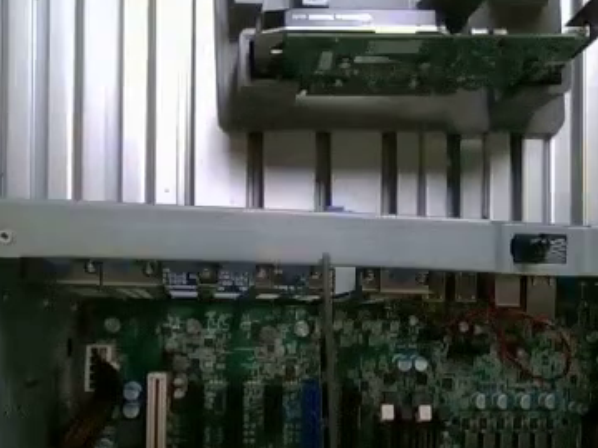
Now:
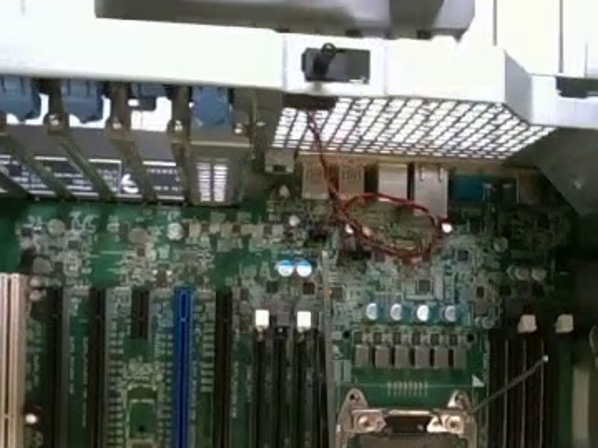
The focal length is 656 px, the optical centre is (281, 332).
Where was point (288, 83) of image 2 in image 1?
[500, 265]
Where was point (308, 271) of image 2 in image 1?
[424, 366]
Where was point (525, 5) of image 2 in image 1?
out of view
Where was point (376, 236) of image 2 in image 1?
[484, 332]
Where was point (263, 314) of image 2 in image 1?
[389, 409]
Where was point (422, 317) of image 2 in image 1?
[524, 405]
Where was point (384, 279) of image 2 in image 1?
[489, 369]
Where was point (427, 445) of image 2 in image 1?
out of view
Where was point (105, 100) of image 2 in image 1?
hidden
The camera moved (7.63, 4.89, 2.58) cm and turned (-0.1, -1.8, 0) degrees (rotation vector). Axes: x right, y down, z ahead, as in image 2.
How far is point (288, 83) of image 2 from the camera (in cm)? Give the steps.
Same point in image 1: (500, 265)
Lens distortion: small
Corrected for the turn = (500, 265) rotated by (0.1, 1.8, 0) degrees = (523, 263)
Disparity in x = 523 - 288 = 235 px
Pixels from centre = 523 - 281 = 242 px
Depth = (focal length * move right - pixels from centre * move ahead) / disparity = (656 * 7.63 - 242 * 2.58) / 235 = (5005.28 - 624.36) / 235 = 4380.92 / 235 = 18.6 cm
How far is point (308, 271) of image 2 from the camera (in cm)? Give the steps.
Same point in image 1: (424, 366)
Lens distortion: small
Corrected for the turn = (424, 366) rotated by (0.1, 1.8, 0) degrees = (446, 365)
Disparity in x = 446 - 308 = 138 px
Pixels from centre = 446 - 281 = 165 px
Depth = (focal length * move right - pixels from centre * move ahead) / disparity = (656 * 7.63 - 165 * 2.58) / 138 = (5005.28 - 425.7) / 138 = 4579.58 / 138 = 33.2 cm
